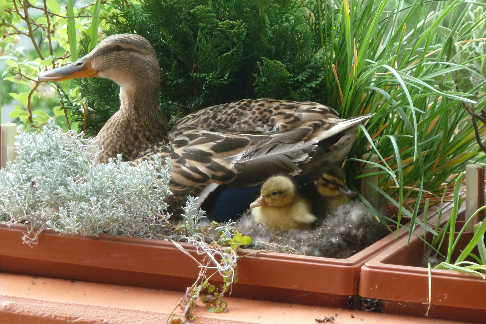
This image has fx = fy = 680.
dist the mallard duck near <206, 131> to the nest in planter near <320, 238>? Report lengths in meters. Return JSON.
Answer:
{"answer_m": 0.156}
